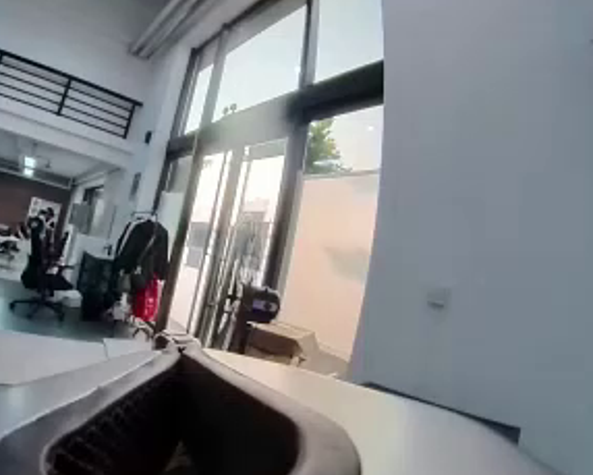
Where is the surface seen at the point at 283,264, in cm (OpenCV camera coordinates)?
(-10.3, 21.6, 256.4)

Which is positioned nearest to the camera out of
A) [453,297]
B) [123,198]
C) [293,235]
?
[453,297]

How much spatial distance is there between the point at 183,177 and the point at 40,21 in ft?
12.520

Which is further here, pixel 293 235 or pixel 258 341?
pixel 293 235

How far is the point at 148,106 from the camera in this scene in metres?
4.575

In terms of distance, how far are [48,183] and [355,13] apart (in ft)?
23.601

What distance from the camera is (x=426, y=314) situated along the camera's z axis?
1.531 meters

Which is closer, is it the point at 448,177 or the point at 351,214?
the point at 448,177

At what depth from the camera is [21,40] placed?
309.4cm

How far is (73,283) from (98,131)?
2582mm

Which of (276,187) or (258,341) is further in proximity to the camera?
(276,187)

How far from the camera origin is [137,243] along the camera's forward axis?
10.530 feet

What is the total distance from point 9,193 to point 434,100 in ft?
26.480

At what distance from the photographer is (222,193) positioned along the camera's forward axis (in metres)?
3.188

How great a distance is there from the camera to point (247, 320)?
55.36 inches

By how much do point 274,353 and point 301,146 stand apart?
167.3cm

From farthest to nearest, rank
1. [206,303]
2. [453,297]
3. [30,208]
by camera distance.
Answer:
[30,208] → [206,303] → [453,297]

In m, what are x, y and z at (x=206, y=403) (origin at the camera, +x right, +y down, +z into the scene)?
(-0.027, 0.056, 0.098)

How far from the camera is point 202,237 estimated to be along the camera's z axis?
11.069 ft

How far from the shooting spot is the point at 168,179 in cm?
421.8

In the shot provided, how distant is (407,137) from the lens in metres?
1.725

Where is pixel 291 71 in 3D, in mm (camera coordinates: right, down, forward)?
(23, -1627, 2920)

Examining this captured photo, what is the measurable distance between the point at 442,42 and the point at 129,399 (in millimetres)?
2119
